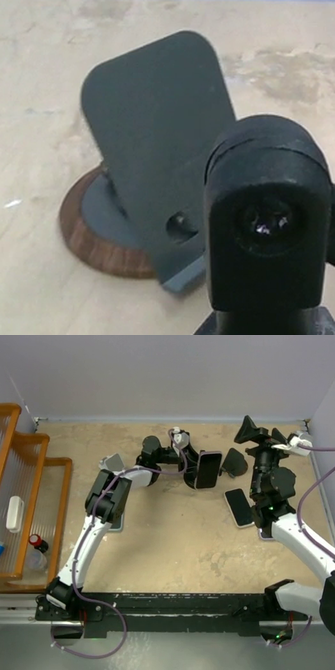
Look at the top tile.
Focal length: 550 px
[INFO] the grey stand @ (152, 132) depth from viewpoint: 239 mm
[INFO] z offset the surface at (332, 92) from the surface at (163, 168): 141 mm
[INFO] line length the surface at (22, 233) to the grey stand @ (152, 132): 99 mm
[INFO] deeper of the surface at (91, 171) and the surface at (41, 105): the surface at (41, 105)
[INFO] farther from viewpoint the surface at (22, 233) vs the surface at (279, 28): the surface at (279, 28)
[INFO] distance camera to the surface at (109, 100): 228 mm
